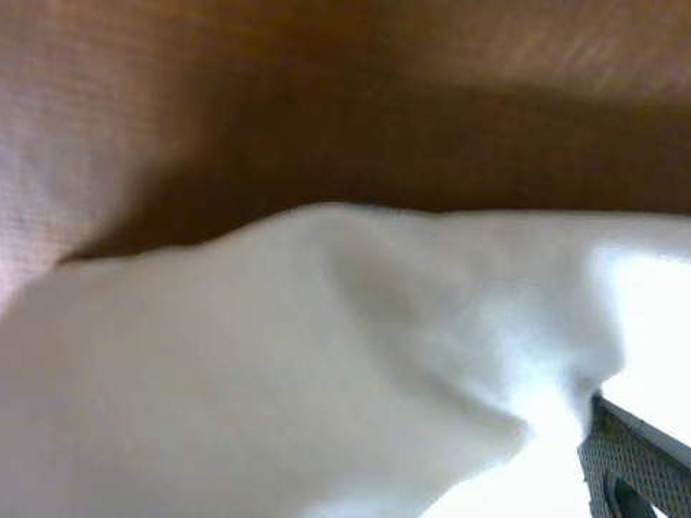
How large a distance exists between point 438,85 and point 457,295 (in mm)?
39

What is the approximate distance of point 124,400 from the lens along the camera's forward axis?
8.1 centimetres

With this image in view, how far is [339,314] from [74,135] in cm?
5.1

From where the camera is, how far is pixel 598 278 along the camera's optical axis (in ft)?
0.311

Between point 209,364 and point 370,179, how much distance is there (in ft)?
0.142

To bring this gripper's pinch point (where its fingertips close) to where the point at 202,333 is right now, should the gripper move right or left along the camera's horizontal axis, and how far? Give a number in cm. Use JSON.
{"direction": "left", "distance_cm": 2.9}

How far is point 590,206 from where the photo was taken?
0.295 feet

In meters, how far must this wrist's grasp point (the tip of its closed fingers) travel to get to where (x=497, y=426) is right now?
0.028

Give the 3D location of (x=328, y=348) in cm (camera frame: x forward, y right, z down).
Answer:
(8.6, -0.3, 1.6)

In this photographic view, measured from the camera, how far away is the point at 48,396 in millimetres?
81

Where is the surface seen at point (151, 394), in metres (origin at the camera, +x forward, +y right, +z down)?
(0.082, -0.033, 0.023)

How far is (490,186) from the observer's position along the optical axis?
0.085m

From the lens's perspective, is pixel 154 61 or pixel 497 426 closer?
pixel 154 61

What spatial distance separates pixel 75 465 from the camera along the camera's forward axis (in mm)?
76

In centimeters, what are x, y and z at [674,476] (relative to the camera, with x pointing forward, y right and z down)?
(6.4, 4.7, 3.1)

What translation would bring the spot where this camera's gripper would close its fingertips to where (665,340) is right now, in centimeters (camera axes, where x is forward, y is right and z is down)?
(1.2, 7.3, -1.4)

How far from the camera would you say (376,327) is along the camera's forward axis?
0.088 metres

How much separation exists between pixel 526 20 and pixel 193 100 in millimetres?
53

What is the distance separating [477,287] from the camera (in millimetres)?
90

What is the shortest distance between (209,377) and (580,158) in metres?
0.078

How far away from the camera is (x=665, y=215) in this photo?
93mm
